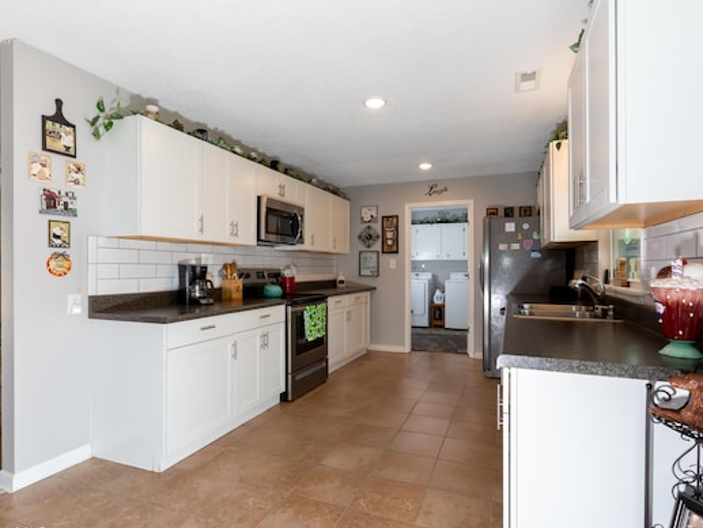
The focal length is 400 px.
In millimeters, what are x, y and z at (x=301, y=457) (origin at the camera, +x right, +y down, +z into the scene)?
(-304, 1180, 2412)

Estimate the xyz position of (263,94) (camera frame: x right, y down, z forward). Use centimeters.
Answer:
(-59, -114, 272)

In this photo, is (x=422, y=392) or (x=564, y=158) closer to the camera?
(x=564, y=158)

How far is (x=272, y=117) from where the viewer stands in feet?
10.3

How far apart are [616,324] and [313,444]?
1910 millimetres

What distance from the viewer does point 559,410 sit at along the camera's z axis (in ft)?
3.96

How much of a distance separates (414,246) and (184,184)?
574cm

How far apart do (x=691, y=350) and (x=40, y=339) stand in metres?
2.87

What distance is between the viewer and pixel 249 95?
108 inches

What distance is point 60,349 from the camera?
2.28 m

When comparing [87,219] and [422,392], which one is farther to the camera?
[422,392]

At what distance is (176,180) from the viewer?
2698mm

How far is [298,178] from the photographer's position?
429 centimetres

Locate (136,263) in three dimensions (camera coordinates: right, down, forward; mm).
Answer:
(-1466, -4, 2752)

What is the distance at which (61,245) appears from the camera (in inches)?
90.1

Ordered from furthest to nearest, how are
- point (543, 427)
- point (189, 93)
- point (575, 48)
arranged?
1. point (189, 93)
2. point (575, 48)
3. point (543, 427)

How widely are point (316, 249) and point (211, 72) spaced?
8.18 ft

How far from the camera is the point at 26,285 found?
2.11 m

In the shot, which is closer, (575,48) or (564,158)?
(575,48)

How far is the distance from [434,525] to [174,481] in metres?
1.39

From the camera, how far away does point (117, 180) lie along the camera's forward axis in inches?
98.7

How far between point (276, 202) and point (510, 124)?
2.13 m

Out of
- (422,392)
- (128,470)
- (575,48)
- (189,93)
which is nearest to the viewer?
(575,48)
